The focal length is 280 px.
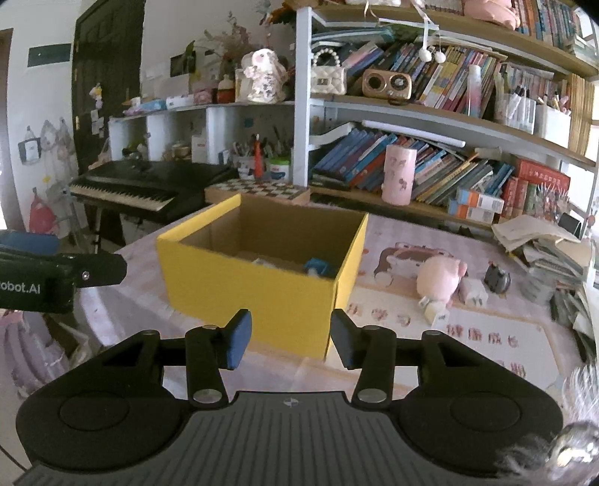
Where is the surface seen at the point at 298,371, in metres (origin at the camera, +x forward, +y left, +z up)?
(0.304, -0.012, -0.143)

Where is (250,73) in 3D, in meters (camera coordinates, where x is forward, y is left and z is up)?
(0.700, 0.112, 0.516)

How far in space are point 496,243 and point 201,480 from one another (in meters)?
0.851

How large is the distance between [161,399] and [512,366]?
43.4cm

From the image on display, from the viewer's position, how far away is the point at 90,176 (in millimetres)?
1134

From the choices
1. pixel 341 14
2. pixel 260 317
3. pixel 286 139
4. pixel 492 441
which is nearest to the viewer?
pixel 492 441

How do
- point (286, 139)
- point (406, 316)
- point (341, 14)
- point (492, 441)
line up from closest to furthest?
point (492, 441), point (406, 316), point (341, 14), point (286, 139)

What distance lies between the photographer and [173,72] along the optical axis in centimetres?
117.3

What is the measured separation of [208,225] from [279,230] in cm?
13.4

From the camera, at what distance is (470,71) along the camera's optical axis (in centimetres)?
52.9

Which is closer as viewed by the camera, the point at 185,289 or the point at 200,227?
the point at 185,289

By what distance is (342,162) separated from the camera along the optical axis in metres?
0.847

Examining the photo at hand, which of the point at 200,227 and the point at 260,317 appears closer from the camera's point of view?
the point at 260,317

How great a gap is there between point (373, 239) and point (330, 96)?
0.429m

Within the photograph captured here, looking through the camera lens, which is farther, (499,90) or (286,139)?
(286,139)

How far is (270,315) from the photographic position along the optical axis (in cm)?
31.0

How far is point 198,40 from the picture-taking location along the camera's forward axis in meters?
1.049

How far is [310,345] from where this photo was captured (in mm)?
310

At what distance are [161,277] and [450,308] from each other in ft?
1.643

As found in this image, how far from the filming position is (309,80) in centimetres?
70.2

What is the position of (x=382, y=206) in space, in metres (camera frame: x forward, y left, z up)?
(0.866, -0.306, 0.135)

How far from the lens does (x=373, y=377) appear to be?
0.206 ft

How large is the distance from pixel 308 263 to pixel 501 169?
673mm
